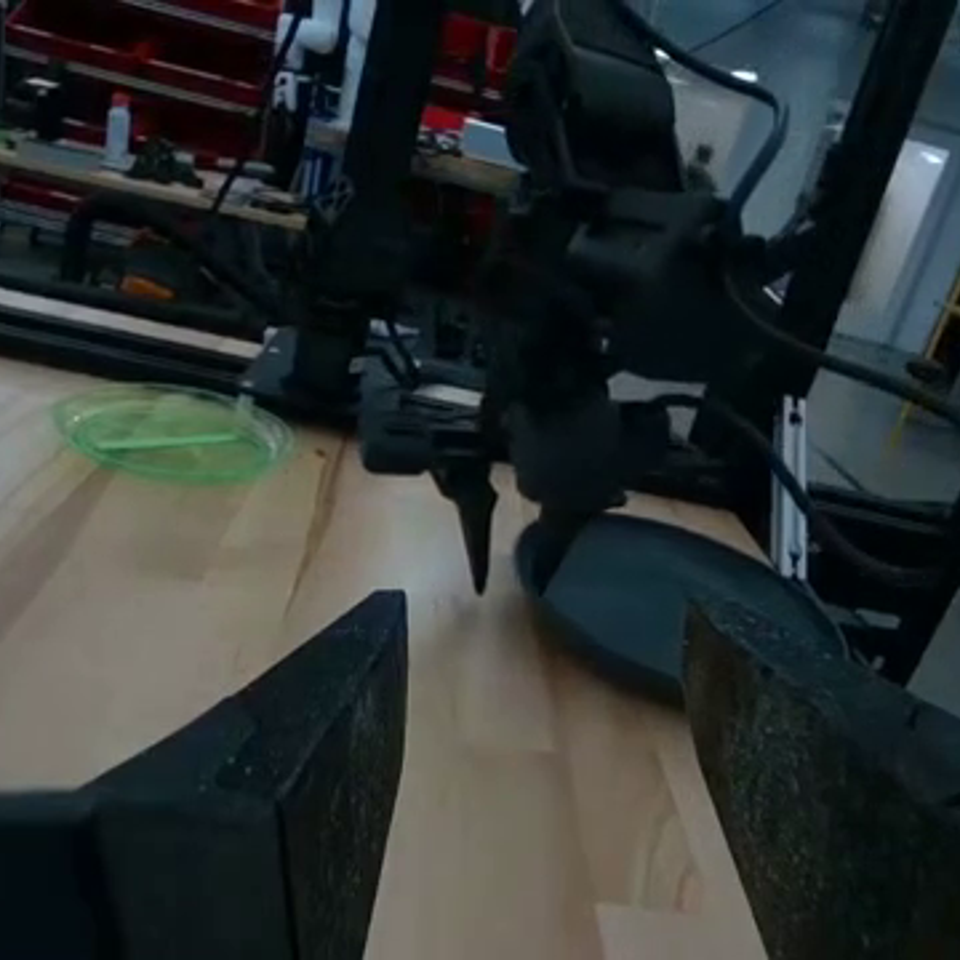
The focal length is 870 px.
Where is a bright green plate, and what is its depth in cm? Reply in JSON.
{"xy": [174, 436], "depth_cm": 60.2}
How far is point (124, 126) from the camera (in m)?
2.986
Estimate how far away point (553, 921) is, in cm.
30.3
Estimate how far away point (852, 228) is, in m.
0.654
